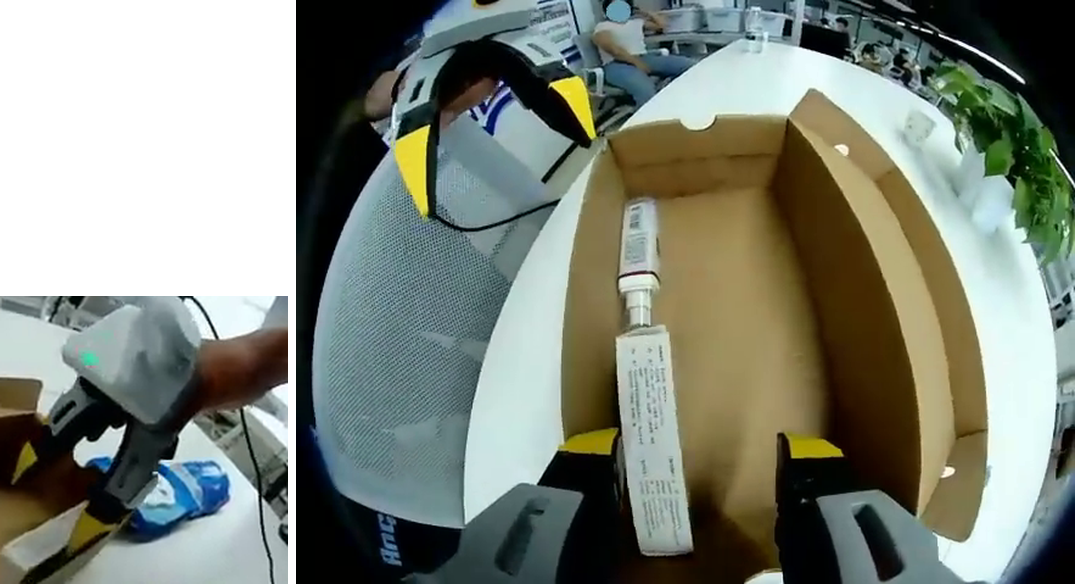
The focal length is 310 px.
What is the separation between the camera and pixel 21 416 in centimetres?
30.5

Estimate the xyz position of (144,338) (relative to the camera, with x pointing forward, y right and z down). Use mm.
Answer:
(169, 2, -56)

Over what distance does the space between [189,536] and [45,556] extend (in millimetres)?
308

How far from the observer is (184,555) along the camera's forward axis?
42.6 centimetres

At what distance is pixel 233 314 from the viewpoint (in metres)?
5.20

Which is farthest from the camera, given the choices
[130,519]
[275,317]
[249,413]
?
[275,317]

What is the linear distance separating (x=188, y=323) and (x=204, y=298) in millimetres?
6112

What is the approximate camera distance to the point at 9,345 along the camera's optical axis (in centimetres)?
71.2

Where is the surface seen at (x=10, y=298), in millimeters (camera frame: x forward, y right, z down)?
(2246, -1022, -1212)

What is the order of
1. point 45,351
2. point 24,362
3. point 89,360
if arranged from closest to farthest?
point 89,360 < point 24,362 < point 45,351

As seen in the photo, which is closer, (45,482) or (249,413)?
(45,482)

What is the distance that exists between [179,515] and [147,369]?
30.9cm

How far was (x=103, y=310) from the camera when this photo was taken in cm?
316.4

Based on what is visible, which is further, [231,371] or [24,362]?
[24,362]

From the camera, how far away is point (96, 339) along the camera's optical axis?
176 mm

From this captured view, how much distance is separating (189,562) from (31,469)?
0.28m

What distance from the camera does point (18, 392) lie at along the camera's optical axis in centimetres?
34.1

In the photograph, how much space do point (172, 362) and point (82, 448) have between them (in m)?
0.35

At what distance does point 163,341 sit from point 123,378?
0.101 ft

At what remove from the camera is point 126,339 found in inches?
6.76

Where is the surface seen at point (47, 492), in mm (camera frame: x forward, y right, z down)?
(330, -105, 59)

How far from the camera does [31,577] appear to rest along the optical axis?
0.20m

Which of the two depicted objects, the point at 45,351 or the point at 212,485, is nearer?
the point at 212,485
